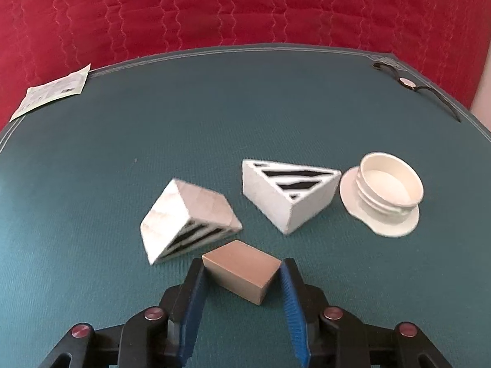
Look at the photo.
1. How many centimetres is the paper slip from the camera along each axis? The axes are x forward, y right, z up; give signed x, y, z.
(30.0, -27.8, 18.0)
